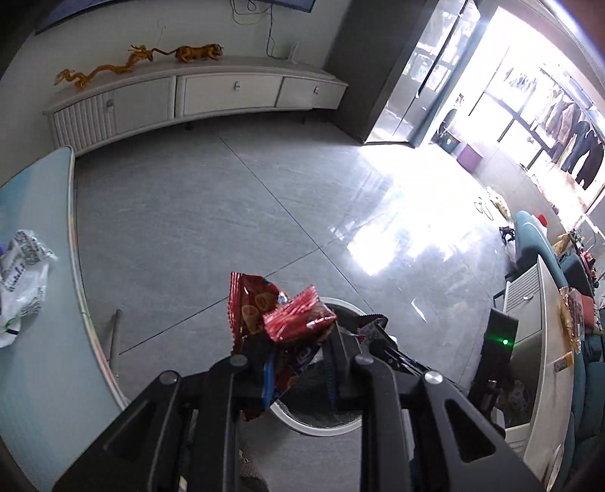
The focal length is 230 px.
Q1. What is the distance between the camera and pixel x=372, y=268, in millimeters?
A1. Approximately 869mm.

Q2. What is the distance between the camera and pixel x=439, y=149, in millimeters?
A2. Approximately 2595mm.

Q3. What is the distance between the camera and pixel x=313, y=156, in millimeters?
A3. Approximately 1224mm.

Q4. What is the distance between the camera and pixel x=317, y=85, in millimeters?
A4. Approximately 1210mm.

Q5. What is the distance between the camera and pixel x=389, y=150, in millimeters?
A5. Approximately 1706mm.

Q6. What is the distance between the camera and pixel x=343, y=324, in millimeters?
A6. Approximately 432mm.

